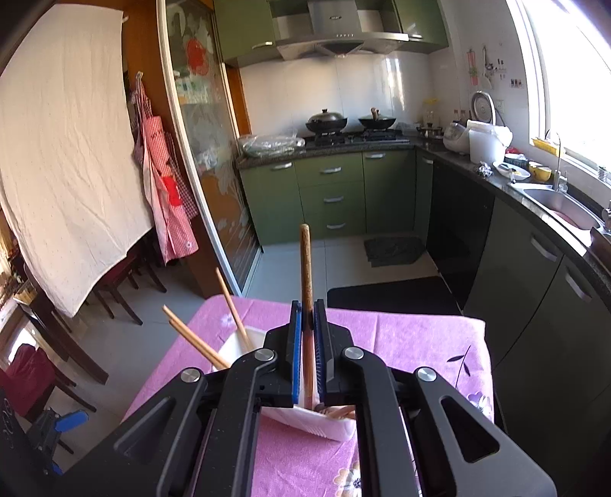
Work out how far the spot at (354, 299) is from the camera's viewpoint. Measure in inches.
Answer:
The depth is 55.2 inches.
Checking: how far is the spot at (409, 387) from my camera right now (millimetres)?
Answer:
Roughly 66 millimetres from the viewpoint.
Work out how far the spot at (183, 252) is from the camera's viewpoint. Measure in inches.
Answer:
Around 45.5 inches.
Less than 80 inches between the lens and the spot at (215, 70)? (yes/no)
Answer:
Yes
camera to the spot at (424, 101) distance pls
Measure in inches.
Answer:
The spot at (424, 101) sits about 63.2 inches away.
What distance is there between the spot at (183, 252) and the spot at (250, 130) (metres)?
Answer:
Straight line: 1.313 metres.
